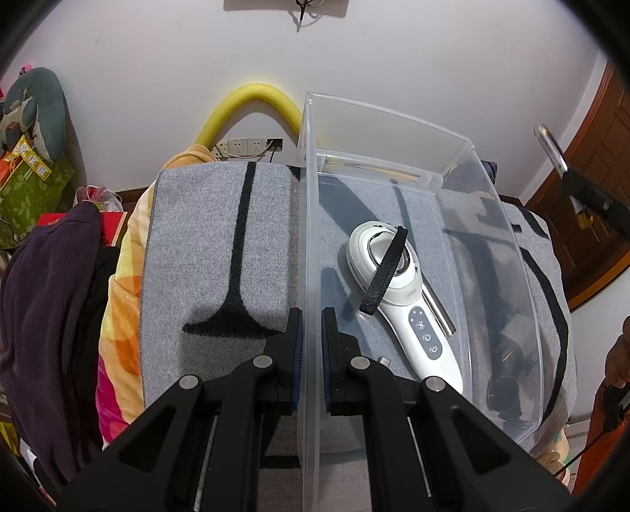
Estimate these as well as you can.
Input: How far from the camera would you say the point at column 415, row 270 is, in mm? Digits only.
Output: 152
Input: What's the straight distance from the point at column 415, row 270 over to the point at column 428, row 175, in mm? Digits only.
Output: 130
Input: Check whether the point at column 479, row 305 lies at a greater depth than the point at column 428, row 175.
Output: No.
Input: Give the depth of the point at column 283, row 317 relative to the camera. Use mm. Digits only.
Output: 157
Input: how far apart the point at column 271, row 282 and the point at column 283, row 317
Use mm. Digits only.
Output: 25
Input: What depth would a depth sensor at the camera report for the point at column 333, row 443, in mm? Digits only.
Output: 123
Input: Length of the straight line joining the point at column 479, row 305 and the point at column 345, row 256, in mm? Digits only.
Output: 126
